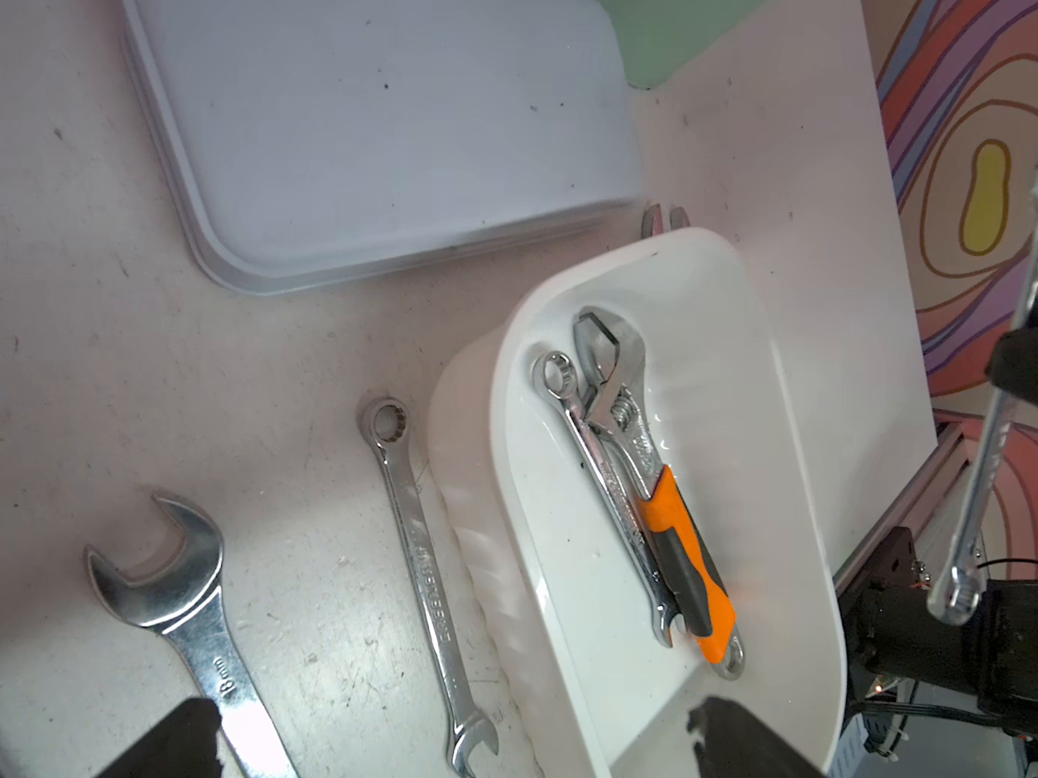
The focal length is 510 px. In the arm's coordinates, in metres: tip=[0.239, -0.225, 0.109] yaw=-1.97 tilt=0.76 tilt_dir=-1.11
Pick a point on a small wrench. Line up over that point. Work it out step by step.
Small wrench: pixel (388, 437)
Where the gripper would land: (309, 618)
Offset right in the image ≈ 0.029 m
Offset up in the image ≈ 0.061 m
Image right, in the arm's axes = (cos(yaw), sin(yaw)) = (cos(-1.97), sin(-1.97)) = (-0.389, -0.921)
Image up, in the arm's axes = (-sin(yaw), cos(yaw)) = (0.921, -0.389)
Move = offset right × image right + offset up × image up = 0.029 × (-0.389, -0.921) + 0.061 × (0.921, -0.389) = (0.045, -0.050) m
New position = tip + move = (0.239, -0.225) + (0.045, -0.050) = (0.284, -0.275) m
Length of the move = √(0.045² + (-0.050)²) = 0.067 m
Lined up before moving (within 0.02 m)? 0.067 ≥ 0.02, so no
